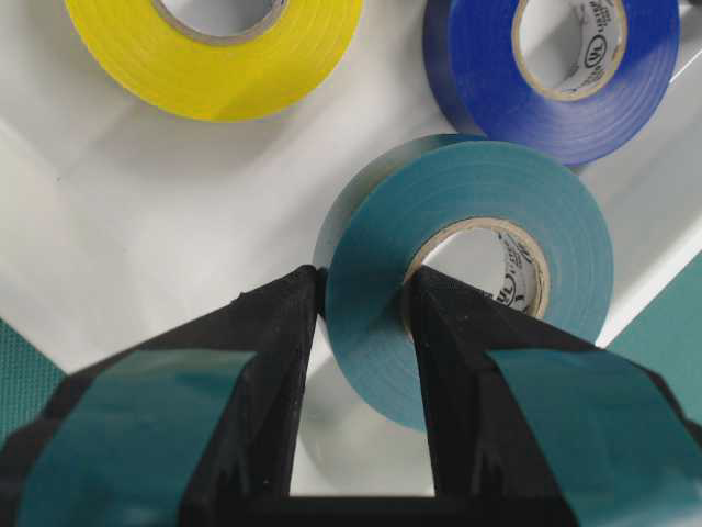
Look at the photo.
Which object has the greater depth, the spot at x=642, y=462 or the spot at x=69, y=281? the spot at x=69, y=281
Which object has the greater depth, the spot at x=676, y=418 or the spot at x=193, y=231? the spot at x=193, y=231
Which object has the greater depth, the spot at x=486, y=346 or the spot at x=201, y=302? the spot at x=201, y=302
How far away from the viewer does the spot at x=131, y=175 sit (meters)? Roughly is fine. 0.20 metres
